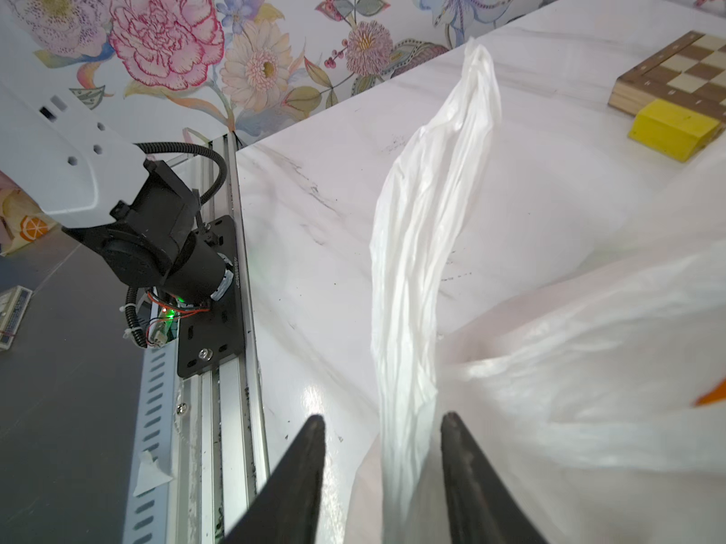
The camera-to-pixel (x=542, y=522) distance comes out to 18 cm.
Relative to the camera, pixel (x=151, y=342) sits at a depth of 36 cm.
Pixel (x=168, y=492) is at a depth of 28 cm.
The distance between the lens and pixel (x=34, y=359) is 41 cm.
